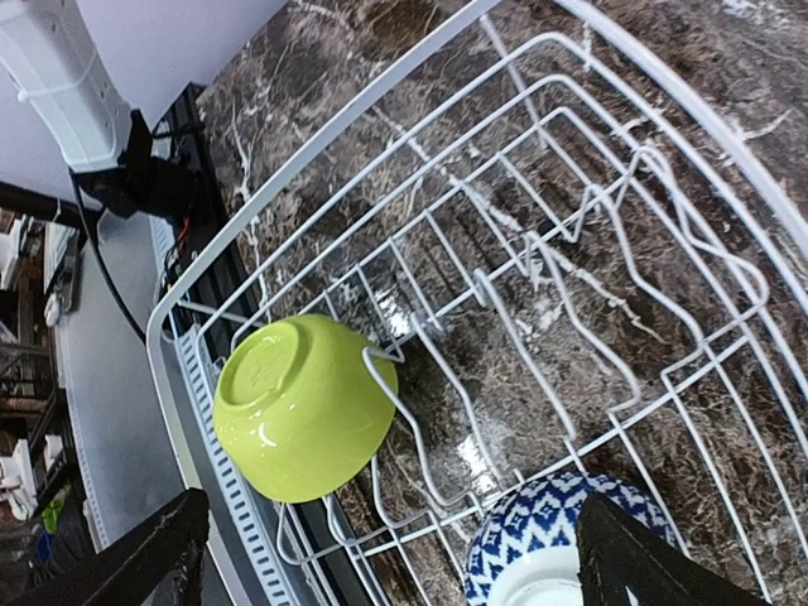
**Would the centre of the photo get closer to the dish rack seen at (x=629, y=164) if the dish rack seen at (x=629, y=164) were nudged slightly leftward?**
Yes.

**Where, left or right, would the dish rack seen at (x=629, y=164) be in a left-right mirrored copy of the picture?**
Left.

